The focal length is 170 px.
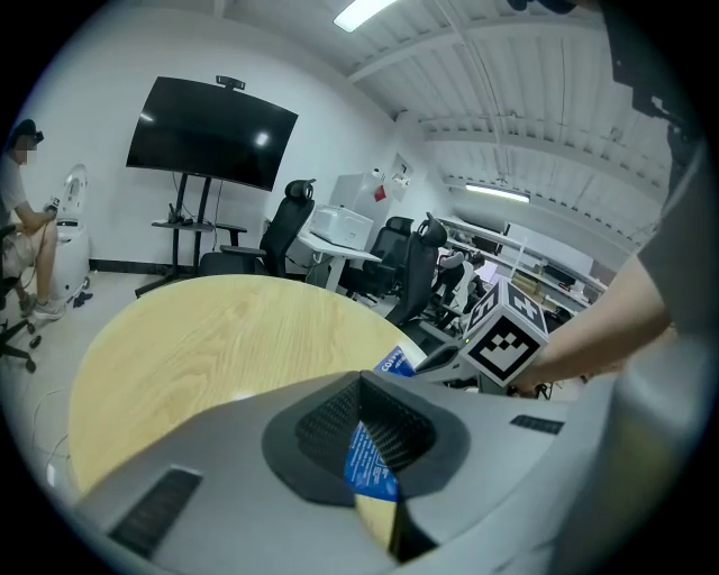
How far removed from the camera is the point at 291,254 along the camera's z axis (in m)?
2.360

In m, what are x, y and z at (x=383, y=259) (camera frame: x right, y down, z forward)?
(0.254, -0.331, 2.178)

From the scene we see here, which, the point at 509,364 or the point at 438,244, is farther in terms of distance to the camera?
the point at 438,244

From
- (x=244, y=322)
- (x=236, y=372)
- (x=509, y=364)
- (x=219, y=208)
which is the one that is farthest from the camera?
(x=219, y=208)

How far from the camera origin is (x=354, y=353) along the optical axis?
33.3 cm

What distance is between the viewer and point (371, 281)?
1.886 metres

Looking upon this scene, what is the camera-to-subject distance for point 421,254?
3.730 ft

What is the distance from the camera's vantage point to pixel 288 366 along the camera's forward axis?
0.782 ft

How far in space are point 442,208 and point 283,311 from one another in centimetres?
578.1

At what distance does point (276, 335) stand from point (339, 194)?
2512 mm

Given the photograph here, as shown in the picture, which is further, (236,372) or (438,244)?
(438,244)

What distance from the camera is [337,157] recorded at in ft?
7.538

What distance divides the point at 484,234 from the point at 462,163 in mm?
2023

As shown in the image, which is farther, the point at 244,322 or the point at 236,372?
the point at 244,322

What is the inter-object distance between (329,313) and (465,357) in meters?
0.345

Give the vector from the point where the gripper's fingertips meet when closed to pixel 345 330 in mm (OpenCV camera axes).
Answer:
(-53, 56, 286)

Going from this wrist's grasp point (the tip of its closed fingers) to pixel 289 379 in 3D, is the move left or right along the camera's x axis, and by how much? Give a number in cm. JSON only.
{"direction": "left", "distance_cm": 11.8}

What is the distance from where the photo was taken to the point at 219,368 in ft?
0.580

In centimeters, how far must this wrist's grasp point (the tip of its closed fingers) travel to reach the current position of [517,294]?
17.6

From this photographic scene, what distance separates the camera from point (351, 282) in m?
1.787

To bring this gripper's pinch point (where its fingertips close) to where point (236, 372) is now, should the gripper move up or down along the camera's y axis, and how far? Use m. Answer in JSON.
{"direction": "down", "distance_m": 0.068}

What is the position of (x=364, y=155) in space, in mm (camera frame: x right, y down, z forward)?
(6, -2310, 2569)

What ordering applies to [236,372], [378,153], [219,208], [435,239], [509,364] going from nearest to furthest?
[509,364]
[236,372]
[435,239]
[219,208]
[378,153]

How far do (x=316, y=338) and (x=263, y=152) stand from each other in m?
1.904

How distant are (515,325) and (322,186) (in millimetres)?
2850

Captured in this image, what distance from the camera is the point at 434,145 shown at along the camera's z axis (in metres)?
3.243

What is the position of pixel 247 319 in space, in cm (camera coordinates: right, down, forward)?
(-22.8, 6.7, 29.0)
